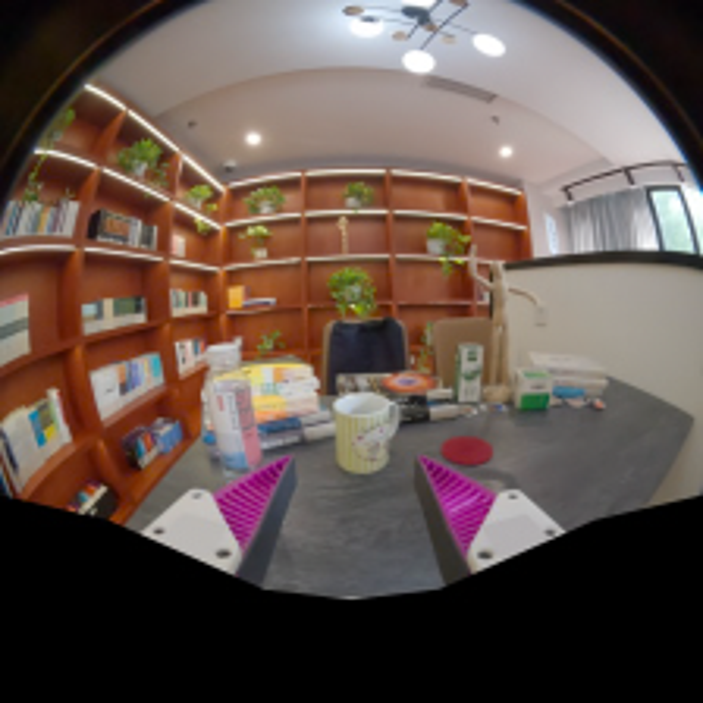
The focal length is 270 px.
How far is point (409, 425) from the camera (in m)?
0.523
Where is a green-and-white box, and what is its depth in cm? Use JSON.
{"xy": [469, 356], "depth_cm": 50.0}
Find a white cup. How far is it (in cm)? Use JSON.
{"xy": [368, 422], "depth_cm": 35.0}
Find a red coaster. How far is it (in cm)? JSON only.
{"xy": [459, 450], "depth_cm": 41.4}
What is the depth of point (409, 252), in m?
2.475
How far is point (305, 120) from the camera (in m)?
1.524
